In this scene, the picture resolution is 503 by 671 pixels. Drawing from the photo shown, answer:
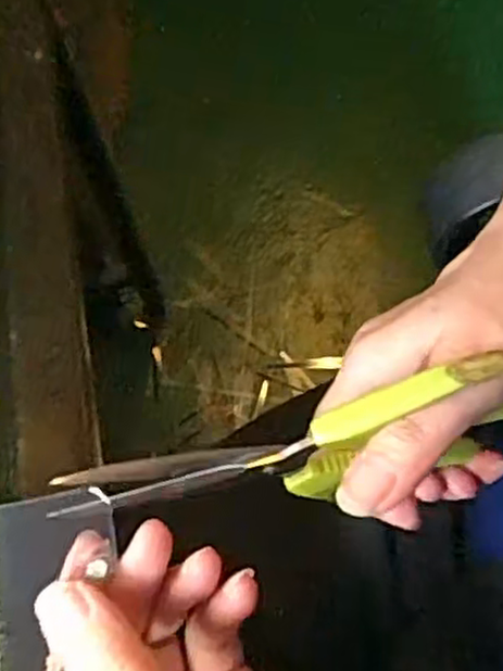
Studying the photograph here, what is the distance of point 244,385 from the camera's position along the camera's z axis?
1088 mm

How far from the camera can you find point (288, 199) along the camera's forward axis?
3.864 ft

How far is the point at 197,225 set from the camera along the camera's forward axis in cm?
115.7

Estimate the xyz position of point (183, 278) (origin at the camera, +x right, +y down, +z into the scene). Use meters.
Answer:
(-0.102, -0.088, 1.139)

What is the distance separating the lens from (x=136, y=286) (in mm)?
1117

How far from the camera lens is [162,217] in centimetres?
114.5

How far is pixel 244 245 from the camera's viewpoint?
1.163 meters

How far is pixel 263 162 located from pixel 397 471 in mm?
1000

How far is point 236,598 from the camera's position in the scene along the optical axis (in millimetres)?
246

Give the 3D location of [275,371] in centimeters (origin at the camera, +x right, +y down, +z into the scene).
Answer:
(3.4, 4.7, 109.3)

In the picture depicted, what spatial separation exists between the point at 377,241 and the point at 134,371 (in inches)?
16.63

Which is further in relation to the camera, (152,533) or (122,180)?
(122,180)

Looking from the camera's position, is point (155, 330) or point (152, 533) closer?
point (152, 533)

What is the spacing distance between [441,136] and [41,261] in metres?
0.675

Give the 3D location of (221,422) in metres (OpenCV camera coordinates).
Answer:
(-0.040, 0.111, 1.050)

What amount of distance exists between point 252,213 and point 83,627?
0.982 metres

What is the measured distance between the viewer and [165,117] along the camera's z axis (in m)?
1.097

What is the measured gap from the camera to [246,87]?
1162 mm

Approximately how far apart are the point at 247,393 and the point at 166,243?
255 millimetres

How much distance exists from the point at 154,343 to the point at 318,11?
0.574m

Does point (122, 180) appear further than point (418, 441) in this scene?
Yes
